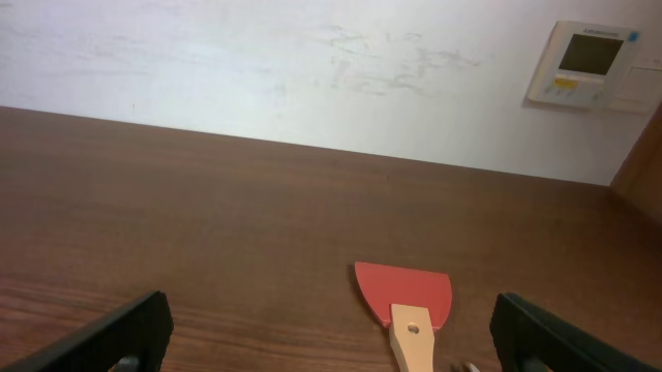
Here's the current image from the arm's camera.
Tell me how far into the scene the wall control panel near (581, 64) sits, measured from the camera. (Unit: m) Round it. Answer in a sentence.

From where the picture was taken, the wall control panel near (581, 64) is about 0.54 meters away.

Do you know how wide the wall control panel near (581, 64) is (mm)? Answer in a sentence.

To fit around the wall control panel near (581, 64), the fingers should spread 140 millimeters.

